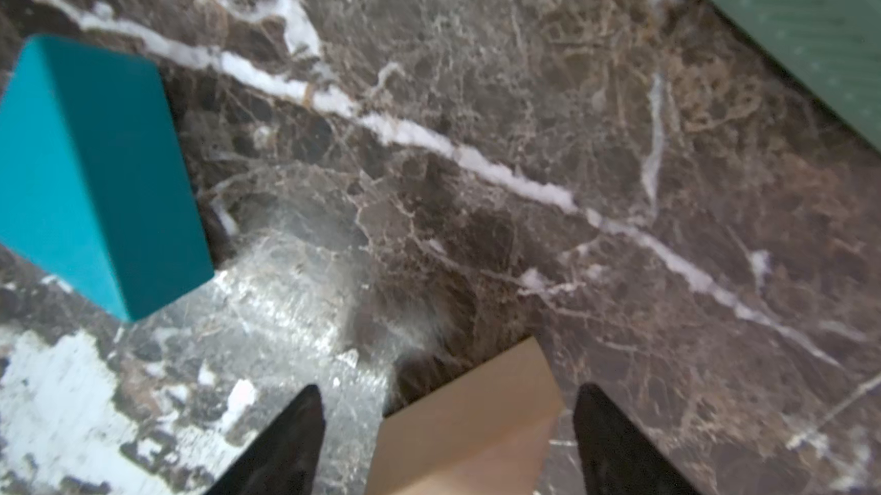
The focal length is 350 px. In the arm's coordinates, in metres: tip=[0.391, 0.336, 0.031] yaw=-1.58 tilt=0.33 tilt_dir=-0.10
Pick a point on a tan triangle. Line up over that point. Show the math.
Tan triangle: pixel (465, 444)
Where the gripper would land: (448, 377)
Offset right in the picture ≈ 0.004 m
Offset up in the picture ≈ -0.006 m
Picture right, in the arm's axes = (cos(yaw), sin(yaw)) = (cos(-1.58), sin(-1.58)) = (-0.009, -1.000)
Picture up, in the arm's axes = (-sin(yaw), cos(yaw)) = (1.000, -0.009)
Move = offset right × picture right + offset up × picture up = 0.004 × (-0.009, -1.000) + (-0.006) × (1.000, -0.009) = (-0.006, -0.004) m
Target = tip + move = (0.391, 0.336) + (-0.006, -0.004) = (0.385, 0.332) m
Length of the move = √((-0.006)² + (-0.004)²) = 0.007 m
Lined up already (within 0.02 m)? 0.007 < 0.02, so yes
